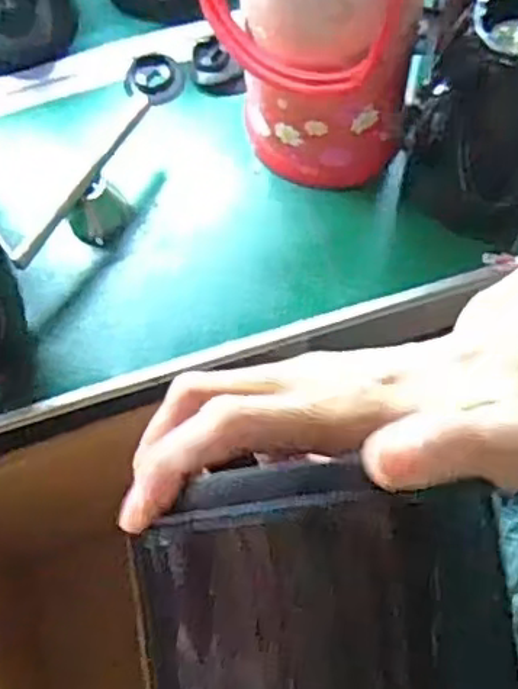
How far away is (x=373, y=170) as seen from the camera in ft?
2.696

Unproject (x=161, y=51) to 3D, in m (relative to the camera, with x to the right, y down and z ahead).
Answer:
(-0.101, -0.301, 0.902)

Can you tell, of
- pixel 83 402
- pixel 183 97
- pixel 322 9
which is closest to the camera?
pixel 322 9

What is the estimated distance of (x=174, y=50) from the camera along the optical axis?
900 millimetres

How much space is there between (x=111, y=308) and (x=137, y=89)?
0.247 meters

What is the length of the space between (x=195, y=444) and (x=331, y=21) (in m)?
0.504

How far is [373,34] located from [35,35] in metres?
0.423

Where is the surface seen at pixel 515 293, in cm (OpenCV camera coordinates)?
(10.7, -2.0, 34.2)

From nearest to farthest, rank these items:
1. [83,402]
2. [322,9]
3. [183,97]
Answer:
1. [322,9]
2. [83,402]
3. [183,97]

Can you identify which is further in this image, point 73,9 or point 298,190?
point 73,9

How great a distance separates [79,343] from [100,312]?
0.037 m

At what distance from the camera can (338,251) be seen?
80.4cm

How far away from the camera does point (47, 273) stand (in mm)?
807

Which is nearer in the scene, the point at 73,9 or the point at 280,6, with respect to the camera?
the point at 280,6

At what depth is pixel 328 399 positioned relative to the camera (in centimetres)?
26.6

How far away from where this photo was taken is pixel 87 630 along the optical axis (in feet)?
3.452

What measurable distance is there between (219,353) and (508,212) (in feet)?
1.021

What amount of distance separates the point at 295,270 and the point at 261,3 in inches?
9.06

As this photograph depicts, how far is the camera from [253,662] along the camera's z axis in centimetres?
27.6

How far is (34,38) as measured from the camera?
92.2 cm

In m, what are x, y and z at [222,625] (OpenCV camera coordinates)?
(-0.013, 0.101, 0.280)

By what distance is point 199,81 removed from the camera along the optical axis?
88.6 cm
